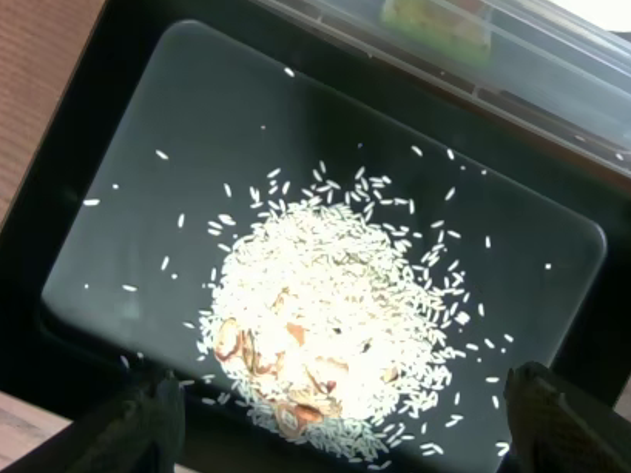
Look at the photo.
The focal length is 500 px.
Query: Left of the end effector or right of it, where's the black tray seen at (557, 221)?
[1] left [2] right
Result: [2]
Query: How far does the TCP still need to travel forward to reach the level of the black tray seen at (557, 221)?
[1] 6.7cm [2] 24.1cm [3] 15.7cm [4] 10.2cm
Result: [3]
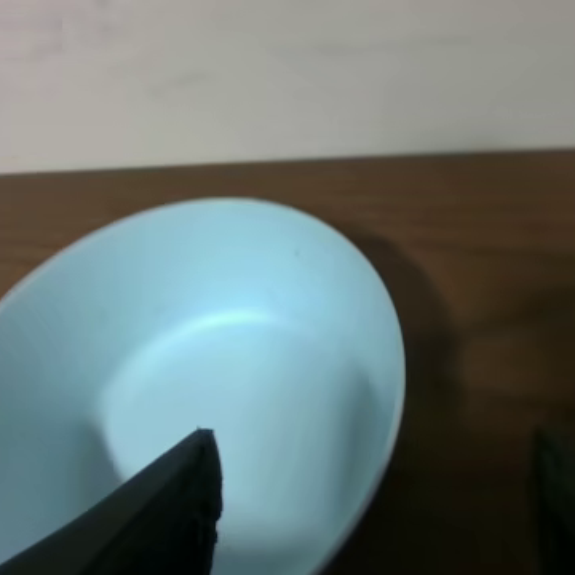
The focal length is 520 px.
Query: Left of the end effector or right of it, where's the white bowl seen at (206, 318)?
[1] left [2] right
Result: [1]
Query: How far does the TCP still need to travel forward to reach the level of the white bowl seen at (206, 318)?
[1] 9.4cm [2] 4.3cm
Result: [1]
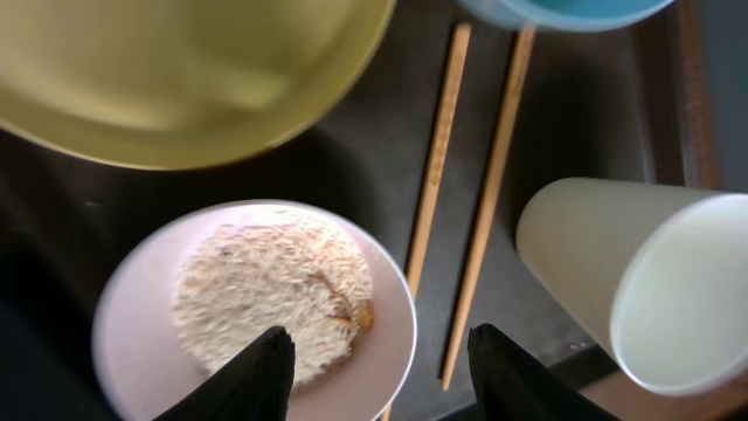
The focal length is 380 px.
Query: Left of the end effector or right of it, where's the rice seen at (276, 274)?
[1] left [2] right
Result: [1]
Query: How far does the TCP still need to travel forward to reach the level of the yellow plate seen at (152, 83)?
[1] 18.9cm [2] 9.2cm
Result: [2]
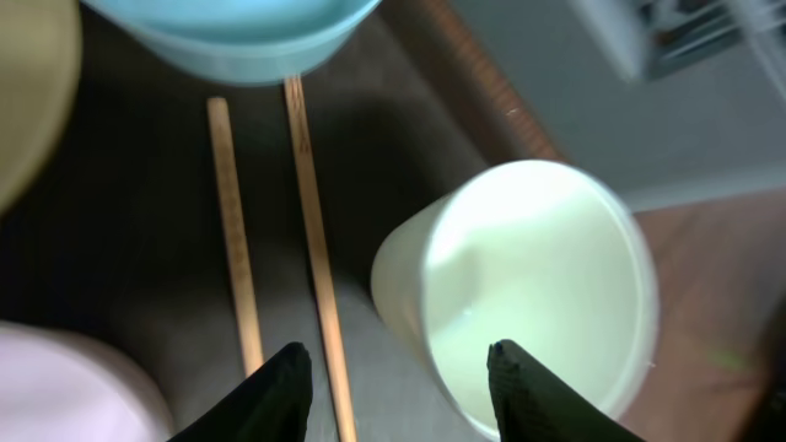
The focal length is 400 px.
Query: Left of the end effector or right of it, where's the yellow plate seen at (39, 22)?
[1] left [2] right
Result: [1]
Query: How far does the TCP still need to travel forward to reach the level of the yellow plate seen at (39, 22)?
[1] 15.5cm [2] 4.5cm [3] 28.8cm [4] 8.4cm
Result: [4]
